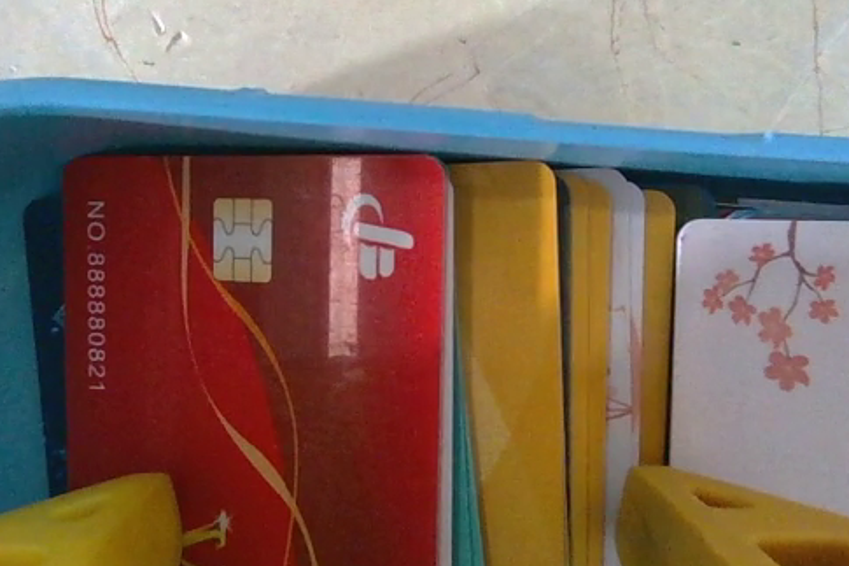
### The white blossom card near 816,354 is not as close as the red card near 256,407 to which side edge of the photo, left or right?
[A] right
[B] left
B

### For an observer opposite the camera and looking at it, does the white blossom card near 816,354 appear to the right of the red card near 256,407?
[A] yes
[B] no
B

